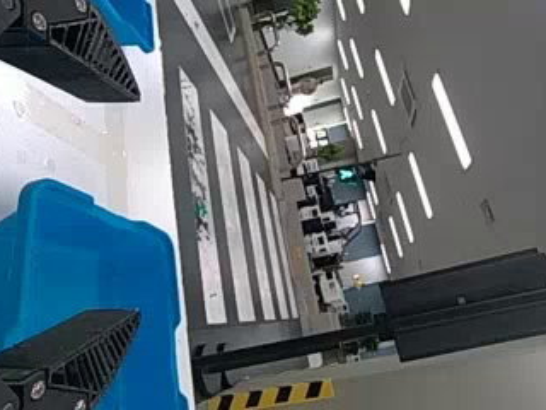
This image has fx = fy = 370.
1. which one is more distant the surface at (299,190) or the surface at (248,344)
The surface at (299,190).
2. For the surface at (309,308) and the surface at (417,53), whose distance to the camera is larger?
The surface at (309,308).
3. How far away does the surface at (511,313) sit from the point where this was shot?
~1.49 m.
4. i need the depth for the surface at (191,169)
~3.02 m.
